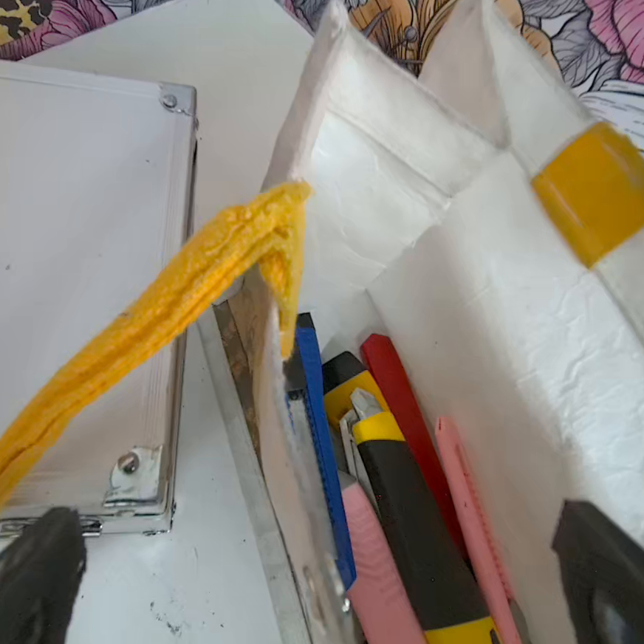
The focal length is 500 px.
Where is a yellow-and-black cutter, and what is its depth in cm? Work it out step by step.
Pixel: (470, 622)
Opposite edges: (397, 566), (453, 541)
Size in the image = √((453 - 397)² + (566 - 541)²) = 61 px
Real size ≈ 3.3 cm
Depth = focal length · real size / size in the image = 500 · 3.3 / 61 = 27.0 cm
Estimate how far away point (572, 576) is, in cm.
9.2
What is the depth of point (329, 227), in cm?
21.1
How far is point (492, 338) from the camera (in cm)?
21.6
